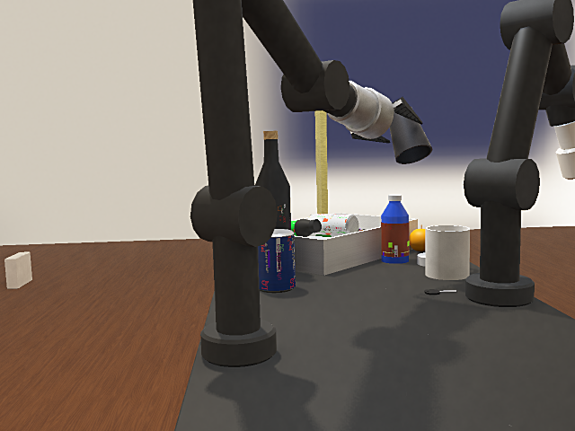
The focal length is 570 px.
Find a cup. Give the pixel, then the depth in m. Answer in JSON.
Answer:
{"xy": [408, 138], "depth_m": 1.072}

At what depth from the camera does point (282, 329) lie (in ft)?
2.767

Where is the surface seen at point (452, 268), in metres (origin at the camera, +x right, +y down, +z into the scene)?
(0.322, 0.104, 1.108)

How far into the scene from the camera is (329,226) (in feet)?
4.646

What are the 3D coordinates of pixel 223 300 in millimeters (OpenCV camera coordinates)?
(-81, 107, 714)

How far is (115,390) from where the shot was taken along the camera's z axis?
2186mm

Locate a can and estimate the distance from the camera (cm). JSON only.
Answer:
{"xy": [336, 224], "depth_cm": 140.0}

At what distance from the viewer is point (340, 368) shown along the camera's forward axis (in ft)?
2.263

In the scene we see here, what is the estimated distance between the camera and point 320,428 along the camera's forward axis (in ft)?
1.789

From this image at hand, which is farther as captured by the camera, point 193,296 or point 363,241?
point 193,296

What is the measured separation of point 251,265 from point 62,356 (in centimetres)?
216.8

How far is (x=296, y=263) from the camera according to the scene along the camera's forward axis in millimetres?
1230

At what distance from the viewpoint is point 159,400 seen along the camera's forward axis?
2091mm

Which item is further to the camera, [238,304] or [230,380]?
[238,304]

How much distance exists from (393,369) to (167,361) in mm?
1950

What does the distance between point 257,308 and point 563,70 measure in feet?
2.494

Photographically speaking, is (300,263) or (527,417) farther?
(300,263)

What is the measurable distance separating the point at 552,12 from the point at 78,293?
133.55 inches

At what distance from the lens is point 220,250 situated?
0.706 metres
